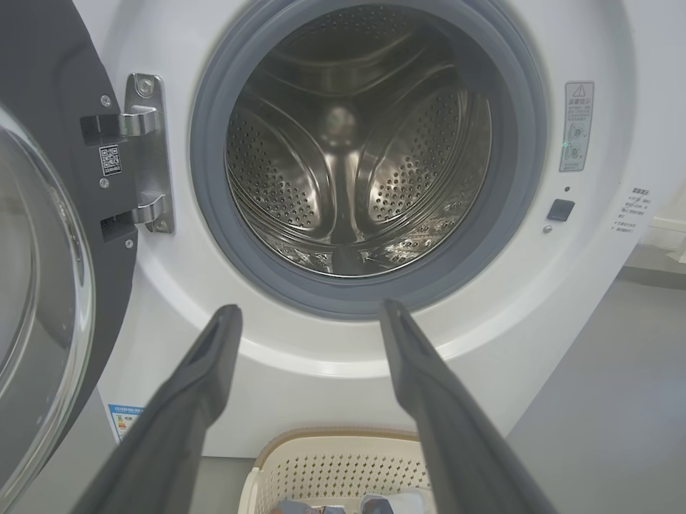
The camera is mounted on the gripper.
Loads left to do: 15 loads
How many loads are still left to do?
There are 15 loads left to do.
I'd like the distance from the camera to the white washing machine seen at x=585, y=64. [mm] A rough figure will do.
About 283 millimeters
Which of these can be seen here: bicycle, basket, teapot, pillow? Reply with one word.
Basket
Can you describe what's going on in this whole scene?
A white front-loading appliance stands with its round door swung open to the left, showing an empty-looking perforated metal drum. Two dark gripper fingers reach in from the bottom of the view. Between them, on the grey floor, is a cream basket with some cloth-like items in it.
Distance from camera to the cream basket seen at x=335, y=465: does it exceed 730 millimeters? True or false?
False
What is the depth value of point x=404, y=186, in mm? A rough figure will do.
About 660 millimeters
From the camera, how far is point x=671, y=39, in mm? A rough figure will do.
About 264 millimeters
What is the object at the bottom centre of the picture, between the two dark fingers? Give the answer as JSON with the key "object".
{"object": "cream basket"}
